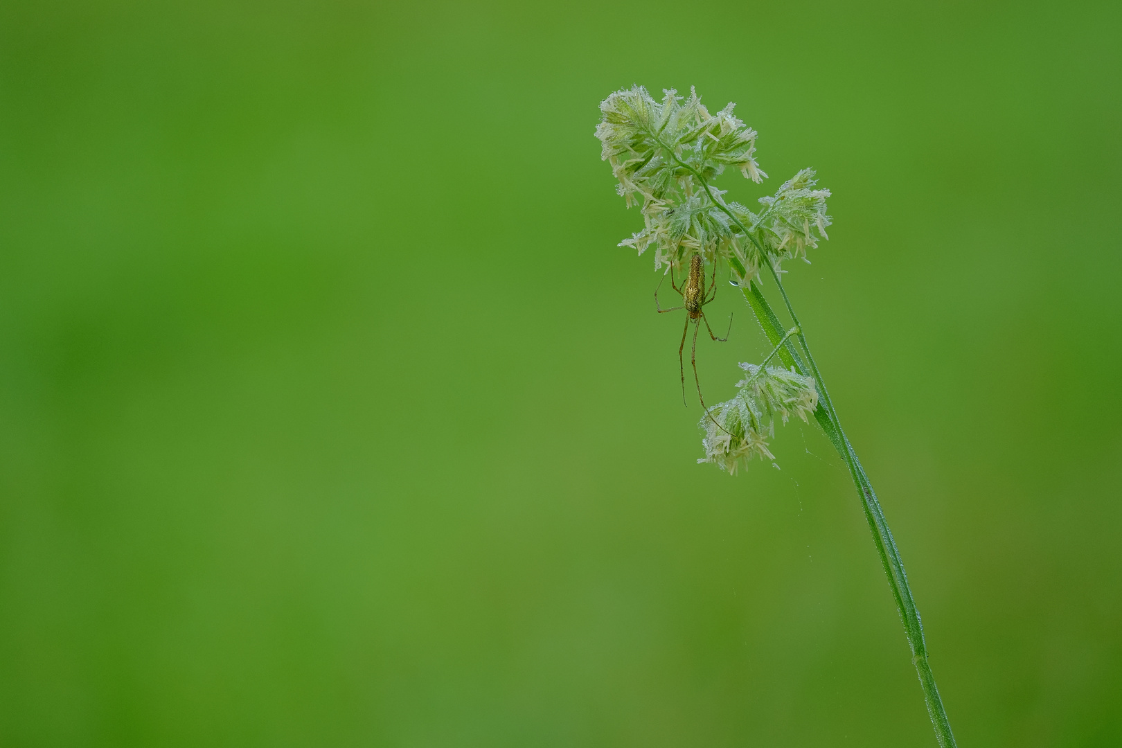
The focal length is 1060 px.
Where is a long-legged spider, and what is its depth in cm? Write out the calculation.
Pixel: (692, 315)
Opposite edges: (692, 255), (710, 416)
Size in the image = sqrt((710 - 692)**2 + (416 - 255)**2) = 162 px
Physical size ~ 2.7 cm
Depth = focal length * physical size / size in the image = 1060 * 2.7 / 162 = 17.7 cm
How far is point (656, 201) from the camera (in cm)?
14.2
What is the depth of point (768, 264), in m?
0.145
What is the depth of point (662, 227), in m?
0.140
